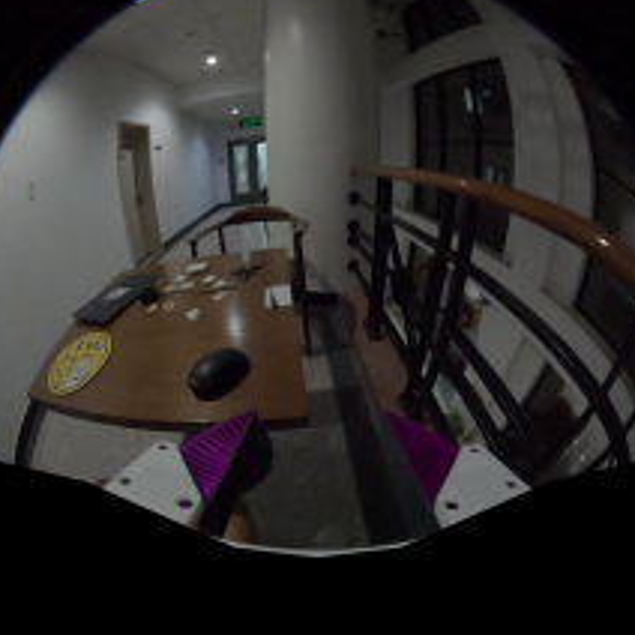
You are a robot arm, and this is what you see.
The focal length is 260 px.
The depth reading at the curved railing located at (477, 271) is 0.54 m.
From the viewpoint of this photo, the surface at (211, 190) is 5.77 m away.
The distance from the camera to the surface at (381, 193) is 1.07 m.
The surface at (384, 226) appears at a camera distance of 1.12 m.
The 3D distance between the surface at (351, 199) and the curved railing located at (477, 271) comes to 1.24 m.
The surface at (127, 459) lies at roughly 0.88 m from the camera.
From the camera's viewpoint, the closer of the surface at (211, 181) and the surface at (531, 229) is the surface at (531, 229).
